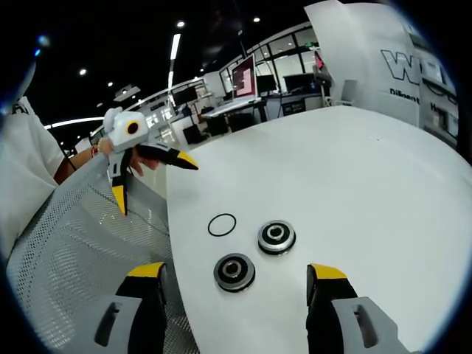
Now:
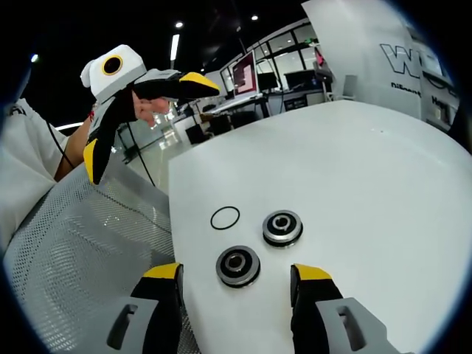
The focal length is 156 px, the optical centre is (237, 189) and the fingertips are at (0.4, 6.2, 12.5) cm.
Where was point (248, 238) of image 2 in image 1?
[244, 246]
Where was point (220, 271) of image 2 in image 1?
[218, 277]
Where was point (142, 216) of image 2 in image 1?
[136, 215]
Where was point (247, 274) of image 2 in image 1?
[242, 281]
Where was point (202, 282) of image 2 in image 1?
[200, 287]
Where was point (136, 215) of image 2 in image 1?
[130, 215]
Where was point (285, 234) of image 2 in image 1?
[278, 243]
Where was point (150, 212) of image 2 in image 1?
[145, 212]
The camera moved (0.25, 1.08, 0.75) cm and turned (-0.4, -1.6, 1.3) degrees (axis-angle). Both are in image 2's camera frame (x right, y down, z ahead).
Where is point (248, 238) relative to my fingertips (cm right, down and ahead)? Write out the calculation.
Same point in image 1: (244, 246)
Lens distortion: small
With the camera's turn undone = (244, 246) rotated by (0.4, 1.6, -1.3) degrees = (250, 245)
Disparity in y = 245 - 238 = 7 px, too small to triangulate
Depth ≈ 17.7 cm
Right of the camera ≈ 1.4 cm
Down from the camera ≈ 5.8 cm
Offset = (right, down, depth) - fingertips = (1.4, 5.8, 17.7) - (0.4, 6.2, 12.5) = (1.0, -0.4, 5.2) cm
Between the fingers? no
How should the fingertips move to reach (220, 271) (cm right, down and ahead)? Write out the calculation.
Same point in image 1: (218, 277)
Lens distortion: too large to triangulate
Depth ≈ 13.3 cm
Right of the camera ≈ -1.6 cm
Down from the camera ≈ 7.8 cm
Offset = (right, down, depth) - fingertips = (-1.6, 7.8, 13.3) - (0.4, 6.2, 12.5) = (-2.0, 1.6, 0.8) cm
Between the fingers? maybe
